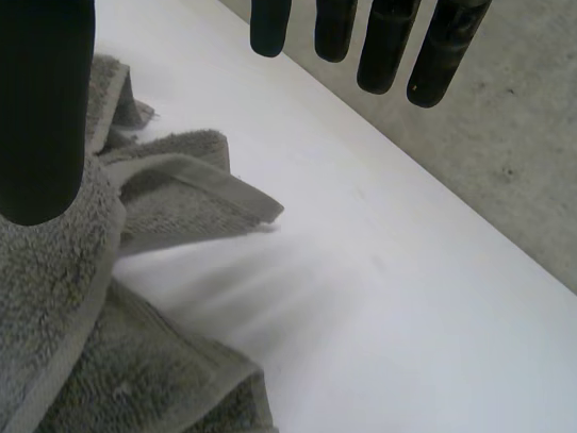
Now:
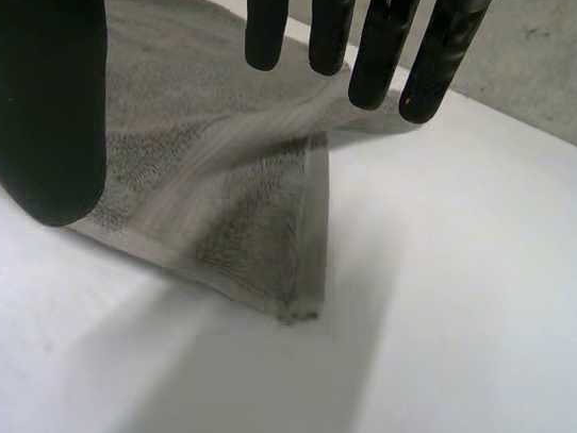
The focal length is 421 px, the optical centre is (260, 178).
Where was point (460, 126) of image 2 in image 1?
[569, 333]
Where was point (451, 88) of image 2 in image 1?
[561, 281]
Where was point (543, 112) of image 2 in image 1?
out of view
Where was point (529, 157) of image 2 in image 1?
out of view
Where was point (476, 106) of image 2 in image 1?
out of view
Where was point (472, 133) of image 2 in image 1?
out of view
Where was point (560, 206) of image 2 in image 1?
out of view
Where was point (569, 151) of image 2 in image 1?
out of view
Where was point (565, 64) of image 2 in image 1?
out of view
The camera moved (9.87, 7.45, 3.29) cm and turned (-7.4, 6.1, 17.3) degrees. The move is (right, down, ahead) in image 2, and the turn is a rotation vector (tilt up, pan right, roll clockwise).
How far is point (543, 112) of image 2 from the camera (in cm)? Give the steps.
Match in image 1: out of view, so can't triangulate
Depth ≈ 57.0 cm
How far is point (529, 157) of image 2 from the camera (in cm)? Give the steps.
Match in image 1: out of view, so can't triangulate
Depth ≈ 50.6 cm
